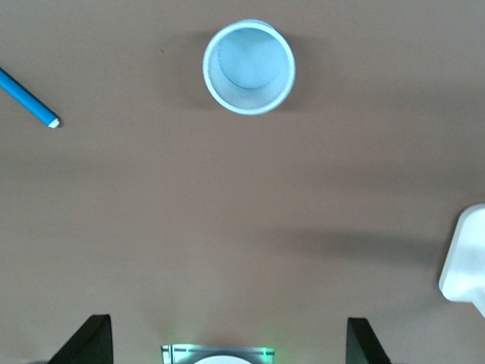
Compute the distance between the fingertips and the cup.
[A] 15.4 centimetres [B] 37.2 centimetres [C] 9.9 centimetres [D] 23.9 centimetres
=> [B] 37.2 centimetres
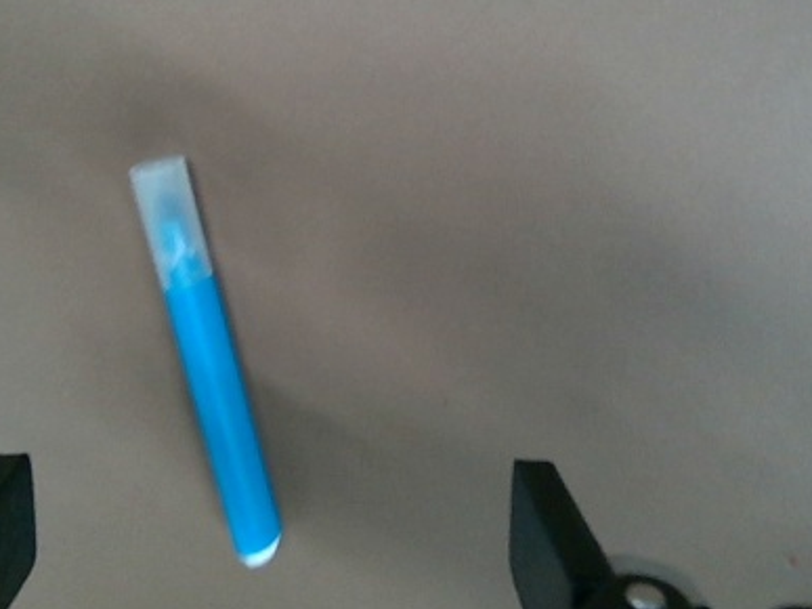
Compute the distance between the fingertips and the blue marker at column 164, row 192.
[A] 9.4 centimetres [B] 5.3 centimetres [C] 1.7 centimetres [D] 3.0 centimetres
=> [A] 9.4 centimetres
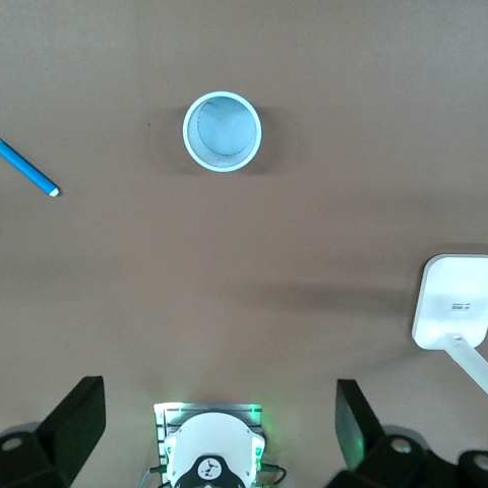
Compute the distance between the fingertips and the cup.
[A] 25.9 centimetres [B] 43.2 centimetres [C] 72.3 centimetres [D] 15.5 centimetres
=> [B] 43.2 centimetres
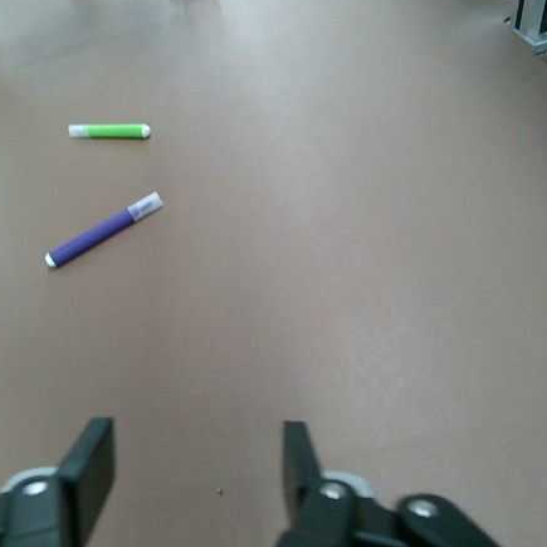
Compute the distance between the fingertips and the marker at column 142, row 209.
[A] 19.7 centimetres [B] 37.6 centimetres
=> [B] 37.6 centimetres
